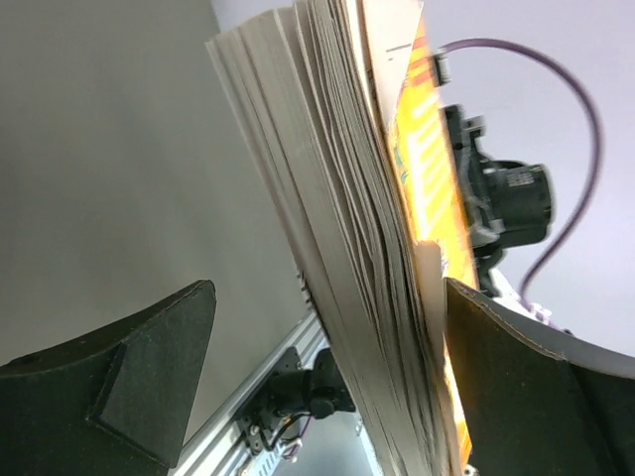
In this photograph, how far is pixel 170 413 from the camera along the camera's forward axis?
4.27 inches

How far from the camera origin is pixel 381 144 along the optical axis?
11.3 centimetres

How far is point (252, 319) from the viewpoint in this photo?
0.62m

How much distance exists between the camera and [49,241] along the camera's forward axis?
13.72 inches

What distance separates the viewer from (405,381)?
5.22 inches

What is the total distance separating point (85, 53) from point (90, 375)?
49.0 cm

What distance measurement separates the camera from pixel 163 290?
460mm

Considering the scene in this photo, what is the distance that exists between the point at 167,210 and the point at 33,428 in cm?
47.0

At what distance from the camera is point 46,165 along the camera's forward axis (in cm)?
36.2

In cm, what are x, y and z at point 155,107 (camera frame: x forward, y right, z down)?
(52.5, -22.8, -17.9)

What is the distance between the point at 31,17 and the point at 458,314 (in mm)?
492

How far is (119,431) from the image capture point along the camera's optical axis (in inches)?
3.27

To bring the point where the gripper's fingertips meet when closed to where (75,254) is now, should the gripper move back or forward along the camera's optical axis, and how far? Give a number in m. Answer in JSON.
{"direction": "forward", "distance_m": 0.220}

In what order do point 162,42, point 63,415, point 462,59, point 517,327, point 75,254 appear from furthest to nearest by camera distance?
point 462,59
point 162,42
point 75,254
point 517,327
point 63,415

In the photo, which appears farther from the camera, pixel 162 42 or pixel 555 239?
pixel 555 239

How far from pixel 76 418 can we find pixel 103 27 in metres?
0.55

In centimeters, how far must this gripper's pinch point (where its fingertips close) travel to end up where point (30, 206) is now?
32.6

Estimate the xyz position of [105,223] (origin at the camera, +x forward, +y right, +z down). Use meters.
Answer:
(0.408, -0.230, -0.016)

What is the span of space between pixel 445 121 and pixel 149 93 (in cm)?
41.9

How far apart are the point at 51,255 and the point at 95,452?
34.0 centimetres

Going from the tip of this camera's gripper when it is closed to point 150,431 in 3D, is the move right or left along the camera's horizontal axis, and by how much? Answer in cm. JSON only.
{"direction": "left", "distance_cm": 4.5}

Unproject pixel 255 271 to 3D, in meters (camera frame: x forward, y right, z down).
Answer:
(0.659, -0.114, 0.055)

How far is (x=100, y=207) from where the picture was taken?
40.7cm

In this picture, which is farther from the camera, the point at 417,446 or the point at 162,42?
the point at 162,42

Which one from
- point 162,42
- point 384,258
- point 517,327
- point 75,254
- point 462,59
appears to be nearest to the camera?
point 517,327

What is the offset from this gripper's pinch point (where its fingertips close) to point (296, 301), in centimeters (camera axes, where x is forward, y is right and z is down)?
(62.2, -5.3, 10.7)
